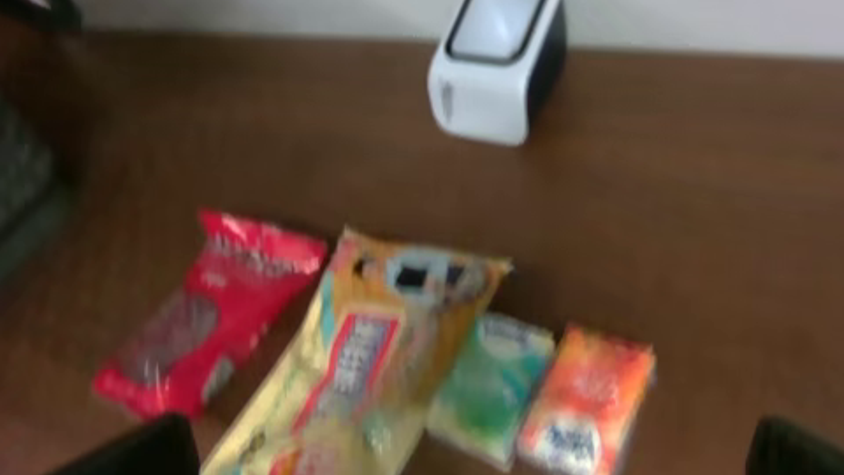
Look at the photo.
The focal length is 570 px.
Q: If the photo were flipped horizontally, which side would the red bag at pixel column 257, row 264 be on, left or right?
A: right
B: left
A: A
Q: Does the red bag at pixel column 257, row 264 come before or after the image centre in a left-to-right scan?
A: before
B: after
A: A
